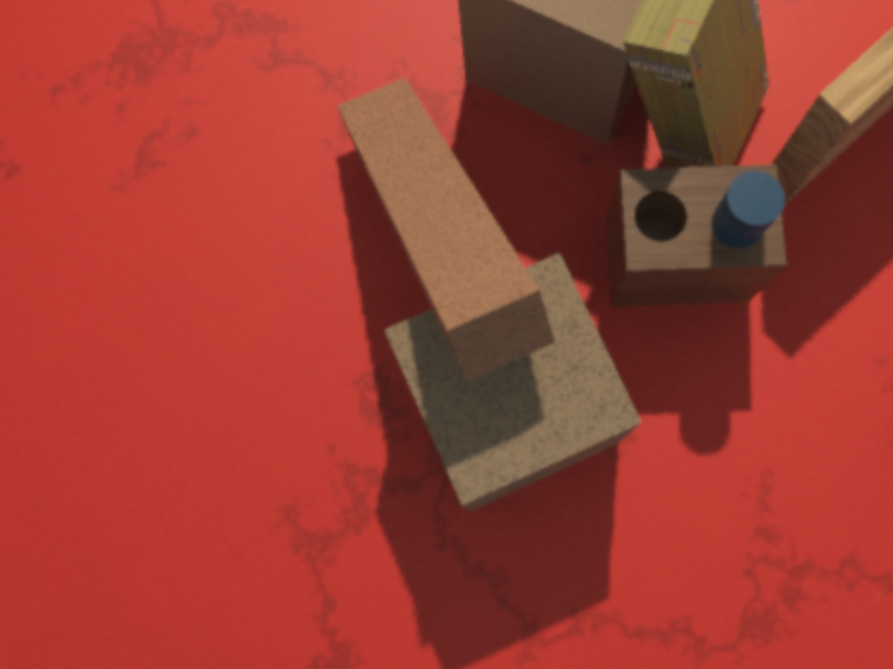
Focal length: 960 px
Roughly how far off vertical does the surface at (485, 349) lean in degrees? 36 deg
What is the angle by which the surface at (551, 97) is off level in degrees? 90 deg
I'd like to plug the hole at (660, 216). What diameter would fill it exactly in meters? 0.028 metres
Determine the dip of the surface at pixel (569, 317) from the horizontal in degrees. 0 deg
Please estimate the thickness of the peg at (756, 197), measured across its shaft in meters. 0.028 metres
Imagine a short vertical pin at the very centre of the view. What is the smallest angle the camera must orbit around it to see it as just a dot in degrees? 13 deg
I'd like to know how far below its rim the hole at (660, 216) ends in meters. 0.030 metres
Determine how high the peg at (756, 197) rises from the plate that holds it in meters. 0.038 metres
